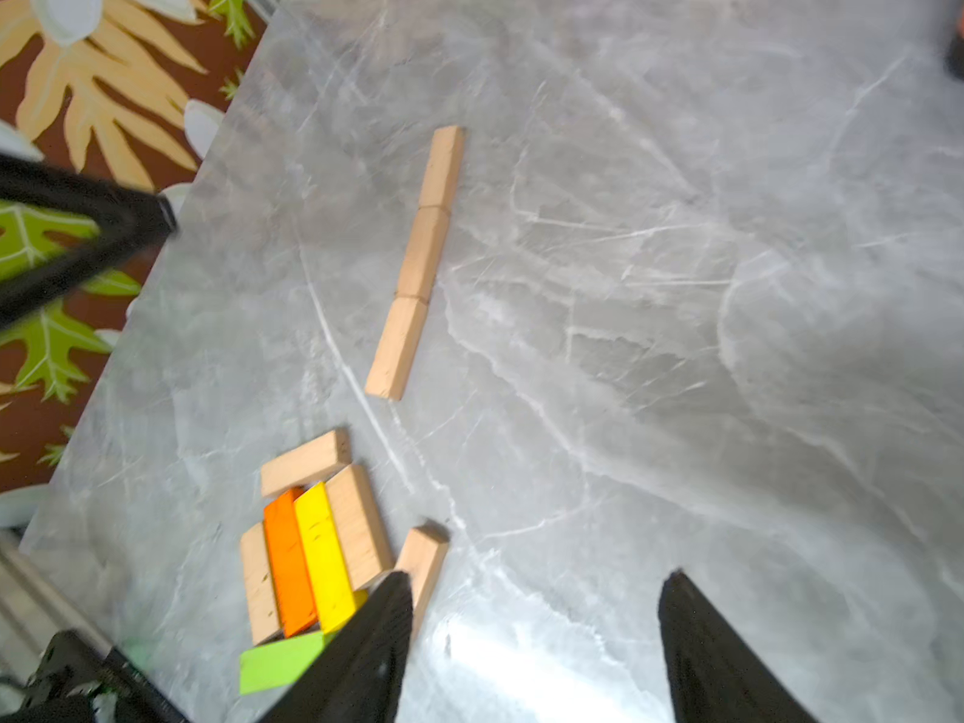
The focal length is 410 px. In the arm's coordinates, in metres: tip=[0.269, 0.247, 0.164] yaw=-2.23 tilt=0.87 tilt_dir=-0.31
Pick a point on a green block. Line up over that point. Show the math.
Green block: at (274, 665)
Spot straight below the gripper: (634, 550)
Error right in the image ~ -0.244 m
Error up in the image ~ -0.075 m
Image right, in the arm's axes = (cos(yaw), sin(yaw)) = (cos(-2.23), sin(-2.23)) = (-0.612, -0.790)
Image up, in the arm's axes = (-sin(yaw), cos(yaw)) = (0.790, -0.612)
Move = error right * image right + error up * image up = -0.244 * (-0.612, -0.790) + (-0.075) * (0.790, -0.612) = (0.090, 0.239) m
New position = tip + move = (0.269, 0.247) + (0.090, 0.239) = (0.359, 0.486) m
Length of the move = sqrt(0.090**2 + 0.239**2) = 0.255 m
Lined up to begin with (within 0.02 m)? 0.255 >= 0.02, so no
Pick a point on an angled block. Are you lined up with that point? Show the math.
Angled block: at (350, 493)
Spot straight below the gripper: (634, 550)
Error right in the image ~ -0.196 m
Error up in the image ~ 0.029 m
Image right, in the arm's axes = (cos(yaw), sin(yaw)) = (cos(-2.23), sin(-2.23)) = (-0.612, -0.790)
Image up, in the arm's axes = (-sin(yaw), cos(yaw)) = (0.790, -0.612)
Move = error right * image right + error up * image up = -0.196 * (-0.612, -0.790) + 0.029 * (0.790, -0.612) = (0.143, 0.137) m
New position = tip + move = (0.269, 0.247) + (0.143, 0.137) = (0.412, 0.384) m
Length of the move = sqrt(0.143**2 + 0.137**2) = 0.198 m
Lined up (within 0.02 m)? 0.198 >= 0.02, so no
